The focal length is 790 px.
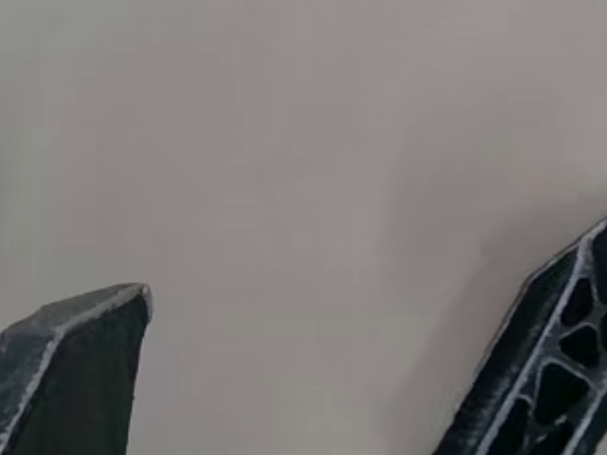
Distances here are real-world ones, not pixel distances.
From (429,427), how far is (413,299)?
29 mm

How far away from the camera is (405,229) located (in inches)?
7.16

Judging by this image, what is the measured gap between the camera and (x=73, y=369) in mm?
77

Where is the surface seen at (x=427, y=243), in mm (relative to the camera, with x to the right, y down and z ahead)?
(29, 4, 180)

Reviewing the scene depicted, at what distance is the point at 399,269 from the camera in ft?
0.59

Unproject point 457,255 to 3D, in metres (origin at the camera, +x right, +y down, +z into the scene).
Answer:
(0.035, 0.006, 0.178)

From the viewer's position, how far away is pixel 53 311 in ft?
0.29

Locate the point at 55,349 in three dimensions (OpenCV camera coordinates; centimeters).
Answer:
(-2.3, 1.1, 7.4)

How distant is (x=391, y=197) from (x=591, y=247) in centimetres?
4.8

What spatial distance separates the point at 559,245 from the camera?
0.565 feet

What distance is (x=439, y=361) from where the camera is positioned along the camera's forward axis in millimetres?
176

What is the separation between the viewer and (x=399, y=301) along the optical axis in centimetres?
18.0

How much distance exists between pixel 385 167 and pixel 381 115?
1.3 cm

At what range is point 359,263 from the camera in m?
0.18

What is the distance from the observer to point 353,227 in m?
0.18

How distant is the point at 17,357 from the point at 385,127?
0.416 feet

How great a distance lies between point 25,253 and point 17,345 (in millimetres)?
139
